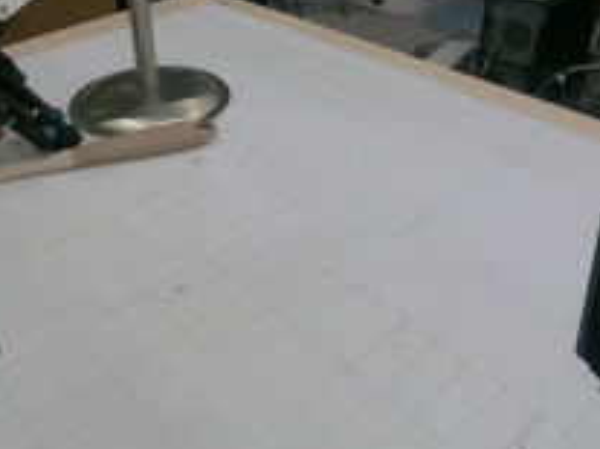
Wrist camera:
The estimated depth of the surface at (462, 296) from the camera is 36.1 cm.
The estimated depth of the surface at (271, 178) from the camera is 45.9 cm.
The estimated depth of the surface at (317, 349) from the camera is 32.8 cm.
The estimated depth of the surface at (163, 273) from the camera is 37.3 cm.
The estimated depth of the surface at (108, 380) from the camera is 30.8 cm.
